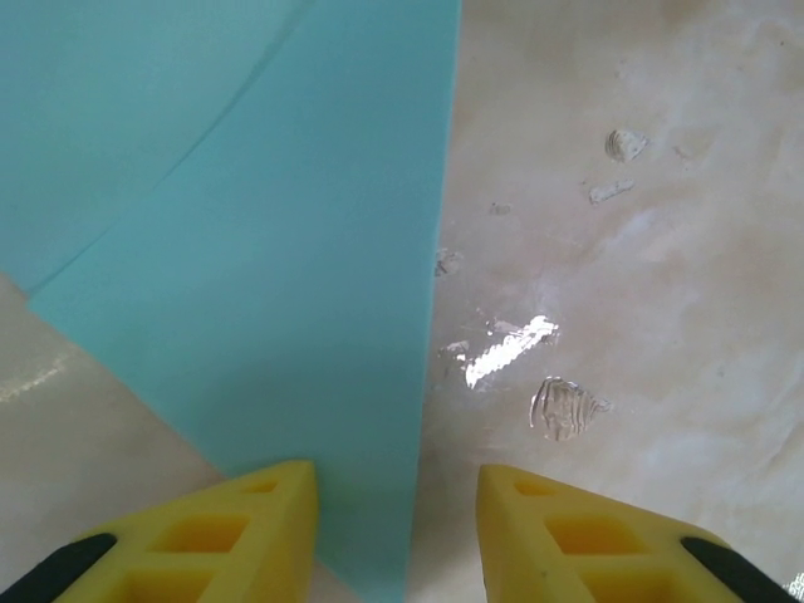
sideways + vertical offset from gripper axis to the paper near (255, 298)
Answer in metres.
You'd move 0.026 m left and 0.034 m up.
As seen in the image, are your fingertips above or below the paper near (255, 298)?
The fingertips appear below the paper near (255, 298) in the image.
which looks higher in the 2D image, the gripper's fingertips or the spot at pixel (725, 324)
In the 2D image, the spot at pixel (725, 324) appears higher than the gripper's fingertips.
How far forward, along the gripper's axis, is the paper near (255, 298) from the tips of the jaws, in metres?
0.011 m along the approach axis.
